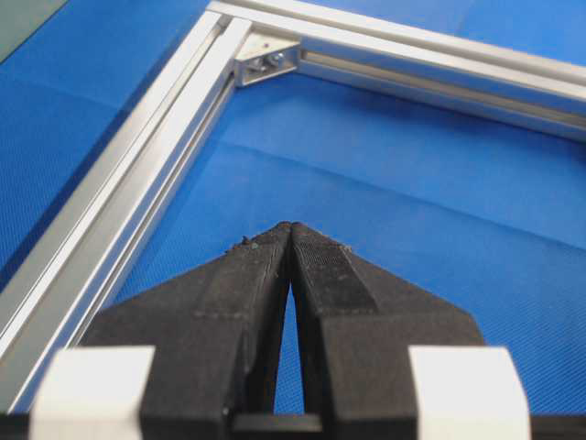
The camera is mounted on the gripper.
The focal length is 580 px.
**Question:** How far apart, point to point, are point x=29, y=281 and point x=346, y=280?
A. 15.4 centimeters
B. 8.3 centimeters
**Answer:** A

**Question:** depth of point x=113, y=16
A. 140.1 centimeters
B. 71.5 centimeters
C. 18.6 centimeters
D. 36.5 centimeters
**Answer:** D

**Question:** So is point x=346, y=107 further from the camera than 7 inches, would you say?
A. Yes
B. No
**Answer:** A

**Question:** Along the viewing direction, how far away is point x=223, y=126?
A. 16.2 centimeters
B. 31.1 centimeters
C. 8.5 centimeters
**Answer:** B

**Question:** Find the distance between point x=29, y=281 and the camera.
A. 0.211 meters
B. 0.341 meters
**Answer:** A

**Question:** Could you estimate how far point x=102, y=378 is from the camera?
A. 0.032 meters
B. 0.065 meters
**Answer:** B

